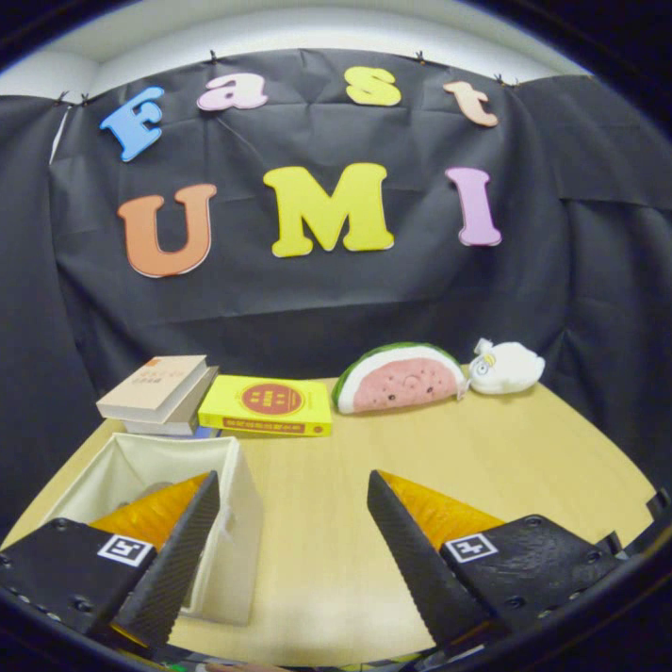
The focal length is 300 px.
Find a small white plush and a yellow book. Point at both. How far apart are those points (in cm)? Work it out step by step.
Small white plush: at (505, 366), depth: about 58.6 cm
Yellow book: at (268, 405), depth: about 59.8 cm
Gap across the image: about 54.5 cm
Depth gap = 59.8 - 58.6 = 1.2 cm
Distance = sqrt(gap across the image^2 + depth gap^2) = sqrt(54.5^2 + 1.2^2) = 54.5 cm
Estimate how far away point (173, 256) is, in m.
0.861
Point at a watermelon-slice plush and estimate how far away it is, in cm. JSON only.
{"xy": [400, 378], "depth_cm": 60.1}
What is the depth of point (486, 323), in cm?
88.0
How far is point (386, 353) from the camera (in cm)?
63.0
